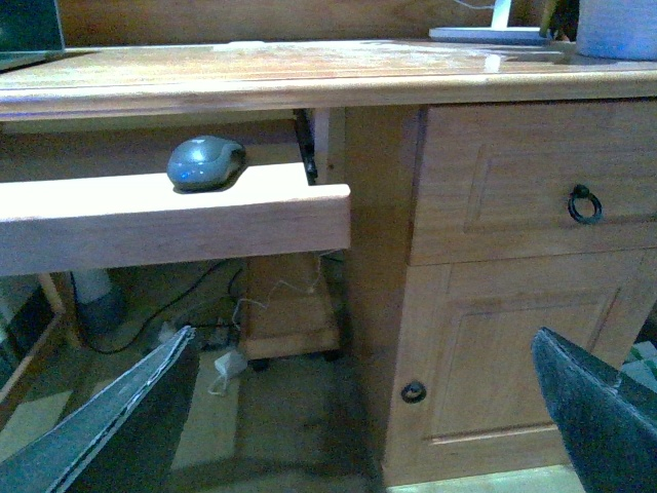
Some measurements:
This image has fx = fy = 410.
**Question:** How far does the spot at pixel (53, 104) lie from the point of view of this shot in cm?
**Answer:** 36.5 centimetres

**Question:** What depth does the camera see the spot at pixel (243, 320) at in cm?
**Answer:** 113.0 centimetres

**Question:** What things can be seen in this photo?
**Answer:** A desk, a computer mouse, cables, a cabinet with ring pulls

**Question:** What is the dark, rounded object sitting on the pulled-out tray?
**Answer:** A computer mouse

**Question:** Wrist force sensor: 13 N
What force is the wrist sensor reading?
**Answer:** 13 N

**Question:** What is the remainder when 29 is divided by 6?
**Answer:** 5

**Question:** Guess how far the spot at pixel (544, 38) is from the lens. (Unit: cm)
**Answer:** 62.7 centimetres

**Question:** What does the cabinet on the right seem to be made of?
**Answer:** Wood

**Question:** Please report the distance between the lens and the mouse at (204, 163). (Unit: cm)
**Answer:** 32.2 centimetres

